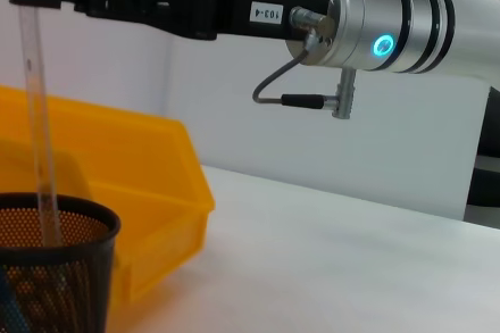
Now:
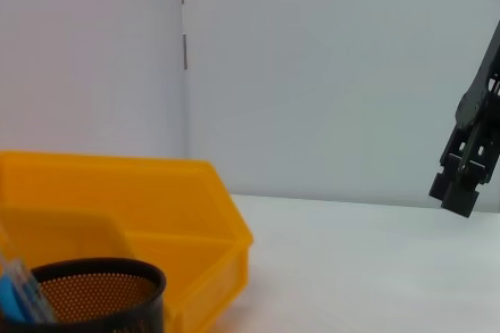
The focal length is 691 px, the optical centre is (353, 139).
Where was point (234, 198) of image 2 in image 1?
[205, 167]
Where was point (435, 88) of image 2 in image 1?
[418, 89]
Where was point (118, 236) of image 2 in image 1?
[80, 177]
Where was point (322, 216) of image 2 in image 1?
[287, 198]
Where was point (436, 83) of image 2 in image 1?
[420, 84]
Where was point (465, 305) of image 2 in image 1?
[414, 301]
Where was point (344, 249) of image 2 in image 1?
[305, 232]
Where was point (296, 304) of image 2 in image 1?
[248, 276]
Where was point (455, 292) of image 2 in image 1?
[406, 288]
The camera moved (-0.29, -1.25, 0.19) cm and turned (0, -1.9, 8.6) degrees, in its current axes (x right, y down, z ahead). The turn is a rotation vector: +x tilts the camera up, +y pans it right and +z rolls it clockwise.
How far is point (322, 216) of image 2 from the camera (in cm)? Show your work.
In image 1: (287, 198)
Lens distortion: small
Corrected for the turn = (287, 198) rotated by (0, 1.9, -8.6) degrees = (320, 205)
Shift in y = 205 − 216 = -11 px
Pixels from centre = 205 − 139 = 66 px
Depth = (focal length × move down − pixels from centre × move ahead) ÷ shift = (691 × (-1.25) − 66 × 0.19) ÷ (-11) = (-863.75 − 12.54) ÷ (-11) = -876.29 ÷ (-11) = 79.7 cm
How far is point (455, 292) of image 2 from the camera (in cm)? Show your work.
In image 1: (406, 288)
Lens distortion: small
Corrected for the turn = (406, 288) rotated by (0, 1.9, -8.6) degrees = (451, 277)
Shift in y = 277 − 292 = -15 px
Pixels from centre = 277 − 139 = 138 px
Depth = (focal length × move down − pixels from centre × move ahead) ÷ shift = (691 × (-1.25) − 138 × 0.19) ÷ (-15) = (-863.75 − 26.22) ÷ (-15) = -889.97 ÷ (-15) = 59.3 cm
